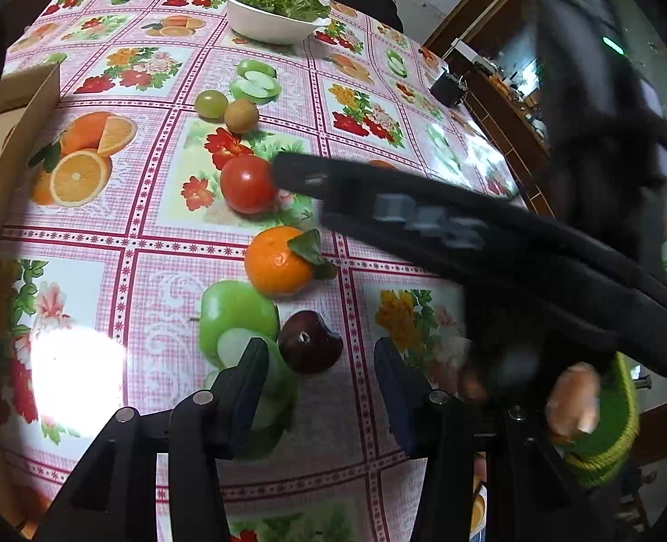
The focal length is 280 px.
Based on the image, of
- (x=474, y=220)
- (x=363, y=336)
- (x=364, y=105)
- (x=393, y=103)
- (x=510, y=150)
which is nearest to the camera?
(x=474, y=220)

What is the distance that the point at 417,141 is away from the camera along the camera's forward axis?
11.65 inches

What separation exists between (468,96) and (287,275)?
1300 millimetres

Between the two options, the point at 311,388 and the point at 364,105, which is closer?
the point at 311,388

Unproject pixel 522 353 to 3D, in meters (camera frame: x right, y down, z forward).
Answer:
(0.066, 0.028, 0.077)

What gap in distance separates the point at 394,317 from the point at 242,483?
13.0cm

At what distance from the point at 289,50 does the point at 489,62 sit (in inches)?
48.21

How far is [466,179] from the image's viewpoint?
31.8 cm

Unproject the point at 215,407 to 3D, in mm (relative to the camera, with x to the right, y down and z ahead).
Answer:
(-35, 41, 70)

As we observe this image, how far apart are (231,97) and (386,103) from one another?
7.88 inches

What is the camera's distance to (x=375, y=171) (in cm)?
5.2

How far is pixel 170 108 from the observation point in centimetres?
15.5

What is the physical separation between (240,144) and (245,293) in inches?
4.29

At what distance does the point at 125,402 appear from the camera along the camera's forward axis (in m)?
0.085

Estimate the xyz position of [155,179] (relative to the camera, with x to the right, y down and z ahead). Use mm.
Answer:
(-104, -54, 132)

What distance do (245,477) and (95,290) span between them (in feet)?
0.368

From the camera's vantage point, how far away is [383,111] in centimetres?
28.5

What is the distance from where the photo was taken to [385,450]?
0.426ft

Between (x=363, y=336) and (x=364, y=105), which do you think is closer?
(x=363, y=336)

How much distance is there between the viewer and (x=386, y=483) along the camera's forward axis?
120 millimetres

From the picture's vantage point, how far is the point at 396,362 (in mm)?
97

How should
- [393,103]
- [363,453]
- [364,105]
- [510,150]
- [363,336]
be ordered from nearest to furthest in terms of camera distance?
[363,453] → [363,336] → [364,105] → [393,103] → [510,150]

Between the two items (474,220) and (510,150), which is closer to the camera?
(474,220)
